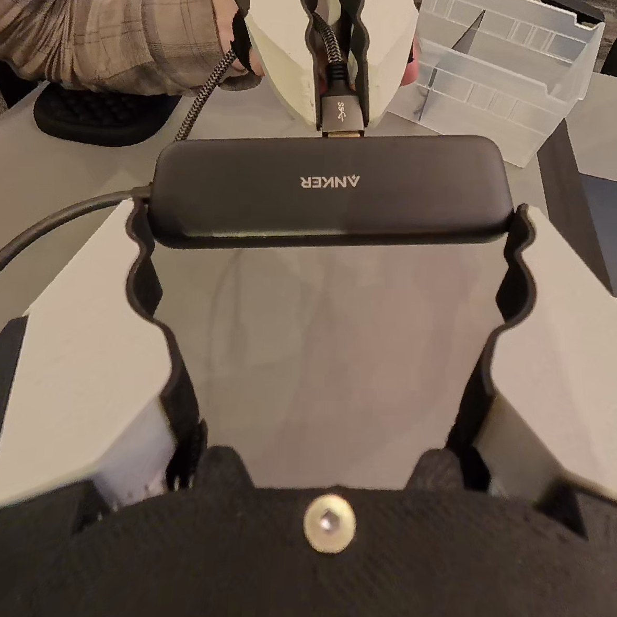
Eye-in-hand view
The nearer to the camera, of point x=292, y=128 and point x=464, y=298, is point x=464, y=298.
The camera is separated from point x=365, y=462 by 29 centimetres.
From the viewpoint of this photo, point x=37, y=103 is 41 centimetres away.
